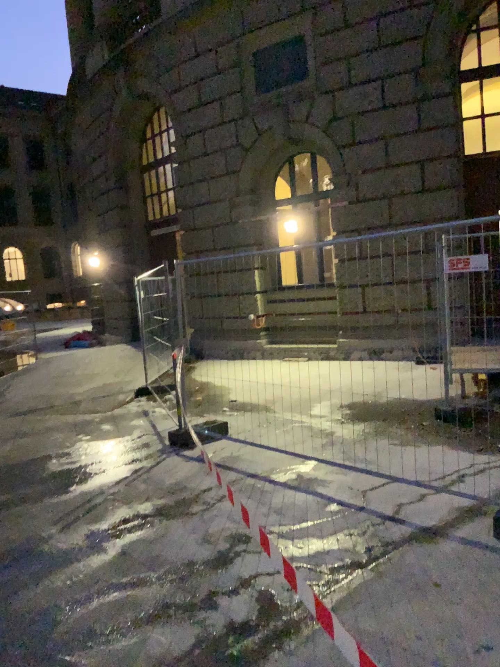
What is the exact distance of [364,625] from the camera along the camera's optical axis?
2.57 m

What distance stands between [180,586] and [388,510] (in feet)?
5.17

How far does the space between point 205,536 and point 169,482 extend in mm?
1096

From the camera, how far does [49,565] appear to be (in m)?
3.39

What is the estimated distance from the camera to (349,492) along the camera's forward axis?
4.23 meters

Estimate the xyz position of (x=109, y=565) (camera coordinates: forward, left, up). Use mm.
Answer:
(3355, 845, -1449)

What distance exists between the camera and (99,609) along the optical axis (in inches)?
114

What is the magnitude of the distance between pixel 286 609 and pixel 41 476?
9.81 ft

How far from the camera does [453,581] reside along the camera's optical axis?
2.93m

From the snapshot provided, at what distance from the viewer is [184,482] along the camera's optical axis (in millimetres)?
4664

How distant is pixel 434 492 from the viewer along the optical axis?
4145 mm

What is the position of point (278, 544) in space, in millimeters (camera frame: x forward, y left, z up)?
(3465, -187, -1366)

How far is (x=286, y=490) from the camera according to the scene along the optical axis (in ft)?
14.3

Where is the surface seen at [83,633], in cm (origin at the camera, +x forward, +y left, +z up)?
(270, 81, -150)

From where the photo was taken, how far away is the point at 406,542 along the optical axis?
134 inches
